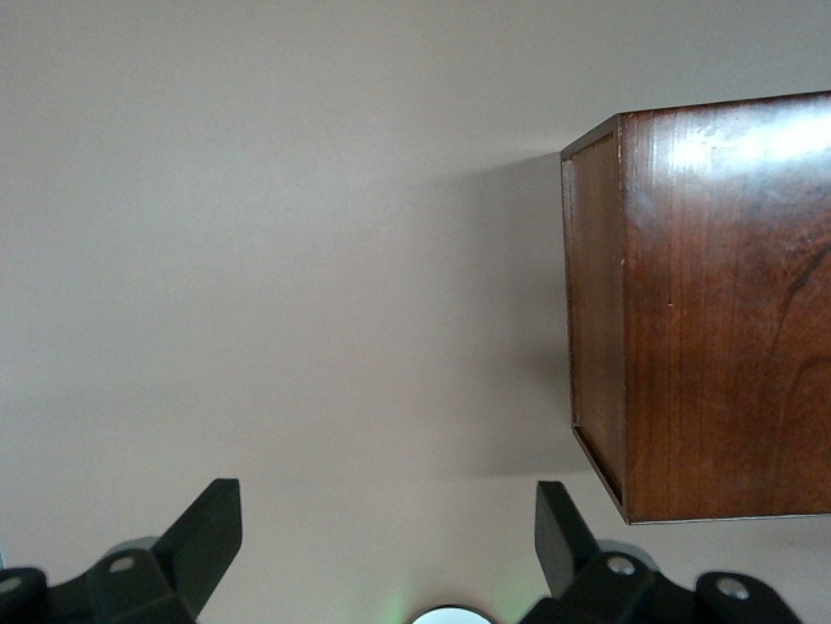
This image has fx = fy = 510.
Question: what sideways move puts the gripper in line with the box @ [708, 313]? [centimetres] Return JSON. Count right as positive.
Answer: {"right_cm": 24.0}

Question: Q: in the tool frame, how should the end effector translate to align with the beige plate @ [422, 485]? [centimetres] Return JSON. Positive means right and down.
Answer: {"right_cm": null, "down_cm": null}

